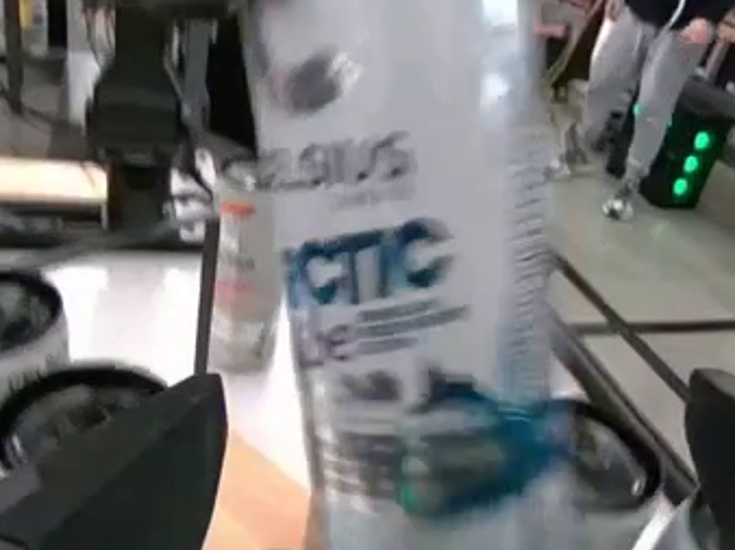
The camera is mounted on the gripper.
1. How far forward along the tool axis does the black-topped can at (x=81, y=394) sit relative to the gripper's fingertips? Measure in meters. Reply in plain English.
Depth-wise, along the approach, the black-topped can at (x=81, y=394) lies in front of the fingers by 0.096 m.
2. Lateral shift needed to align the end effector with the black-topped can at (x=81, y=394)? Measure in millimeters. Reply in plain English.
To line the gripper up with the black-topped can at (x=81, y=394), it needs to move 106 mm to the left.
